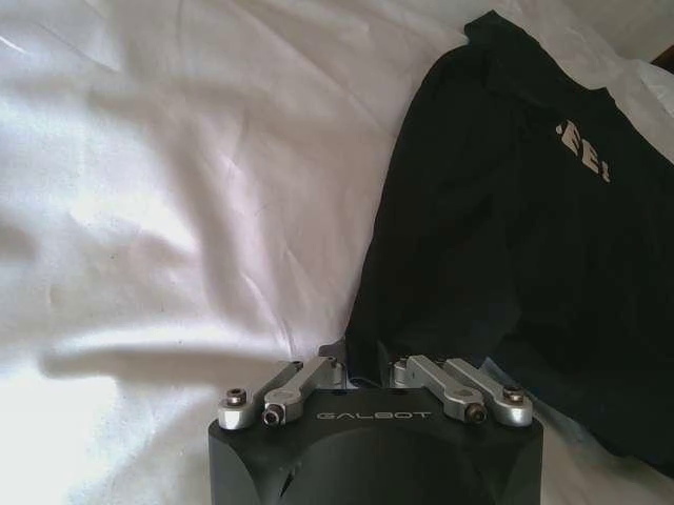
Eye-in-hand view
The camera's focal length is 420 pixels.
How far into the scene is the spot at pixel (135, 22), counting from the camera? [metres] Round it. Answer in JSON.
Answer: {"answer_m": 0.21}
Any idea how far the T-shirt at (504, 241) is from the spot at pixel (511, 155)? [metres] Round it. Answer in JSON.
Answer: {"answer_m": 0.11}
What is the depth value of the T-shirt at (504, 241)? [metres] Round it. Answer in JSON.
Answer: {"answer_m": 0.30}
